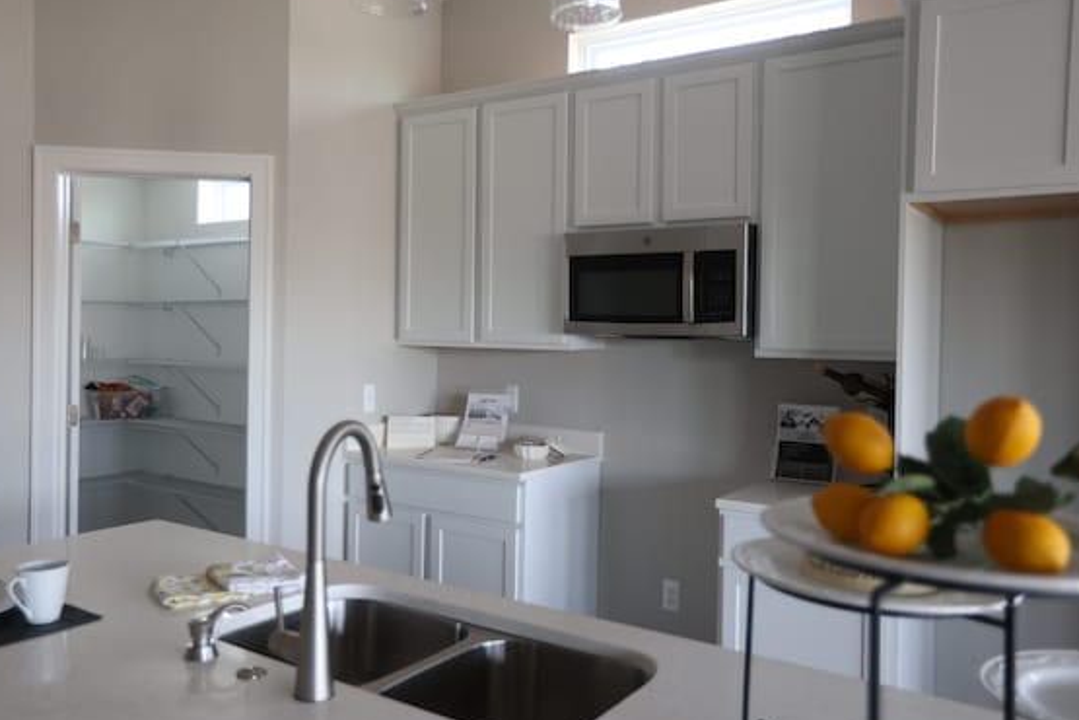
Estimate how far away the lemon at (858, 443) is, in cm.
83.2
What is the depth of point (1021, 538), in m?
0.699
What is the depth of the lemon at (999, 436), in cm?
74.7
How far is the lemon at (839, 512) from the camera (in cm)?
80.9
